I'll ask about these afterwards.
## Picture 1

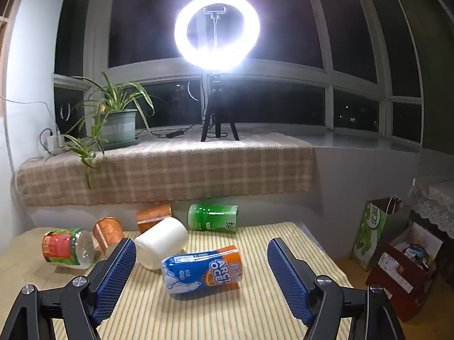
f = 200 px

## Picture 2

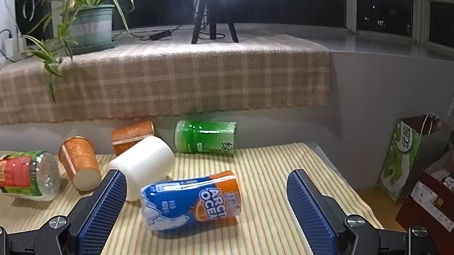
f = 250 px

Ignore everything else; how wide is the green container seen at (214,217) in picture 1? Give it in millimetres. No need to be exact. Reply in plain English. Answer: The green container seen at (214,217) in picture 1 measures 61 mm across.
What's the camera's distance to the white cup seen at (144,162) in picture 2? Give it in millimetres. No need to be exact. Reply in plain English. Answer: The depth of the white cup seen at (144,162) in picture 2 is 335 mm.
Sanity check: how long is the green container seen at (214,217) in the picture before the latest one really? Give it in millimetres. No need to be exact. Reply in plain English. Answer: The estimate for the length of the green container seen at (214,217) in the picture before the latest one is 111 mm.
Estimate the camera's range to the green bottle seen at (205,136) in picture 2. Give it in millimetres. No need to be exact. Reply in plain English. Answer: In camera coordinates, the green bottle seen at (205,136) in picture 2 has a depth of 440 mm.
